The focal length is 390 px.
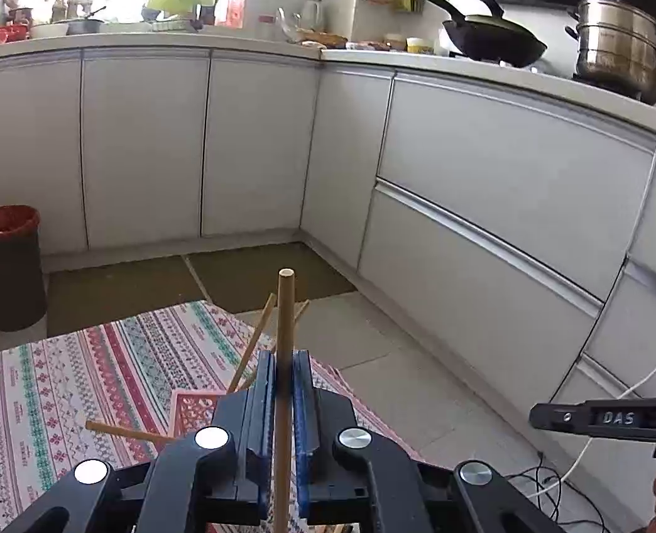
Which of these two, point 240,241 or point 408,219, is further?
point 240,241

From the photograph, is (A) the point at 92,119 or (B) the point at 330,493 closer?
(B) the point at 330,493

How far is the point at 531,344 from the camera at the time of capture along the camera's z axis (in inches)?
29.06

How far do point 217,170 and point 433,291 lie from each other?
2.557ft

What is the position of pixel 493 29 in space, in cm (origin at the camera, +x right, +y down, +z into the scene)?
(46.9, -63.7, 84.4)

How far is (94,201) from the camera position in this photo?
1.03m

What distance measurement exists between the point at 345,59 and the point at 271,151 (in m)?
0.41

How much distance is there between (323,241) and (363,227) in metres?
0.24

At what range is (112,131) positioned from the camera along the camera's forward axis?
37.92 inches

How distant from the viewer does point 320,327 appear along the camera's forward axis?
1.10 m

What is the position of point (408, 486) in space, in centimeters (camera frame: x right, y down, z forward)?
(1.7, 4.2, 6.6)

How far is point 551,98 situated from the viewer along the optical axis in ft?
2.03

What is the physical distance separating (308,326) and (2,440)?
85.6 centimetres

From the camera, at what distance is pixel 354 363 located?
98.5 cm

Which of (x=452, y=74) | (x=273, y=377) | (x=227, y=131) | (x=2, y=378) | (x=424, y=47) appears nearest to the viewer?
(x=273, y=377)

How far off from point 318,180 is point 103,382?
1060 millimetres

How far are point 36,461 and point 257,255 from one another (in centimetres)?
113.9

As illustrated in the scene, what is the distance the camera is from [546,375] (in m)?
0.71

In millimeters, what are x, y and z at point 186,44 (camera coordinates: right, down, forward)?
(-403, -663, 956)

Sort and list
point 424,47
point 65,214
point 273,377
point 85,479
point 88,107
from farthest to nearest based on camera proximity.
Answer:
point 424,47 > point 65,214 > point 88,107 > point 273,377 > point 85,479

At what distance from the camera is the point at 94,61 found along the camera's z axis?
832 mm

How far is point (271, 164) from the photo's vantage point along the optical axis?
1315 millimetres

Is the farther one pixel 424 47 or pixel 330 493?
pixel 424 47
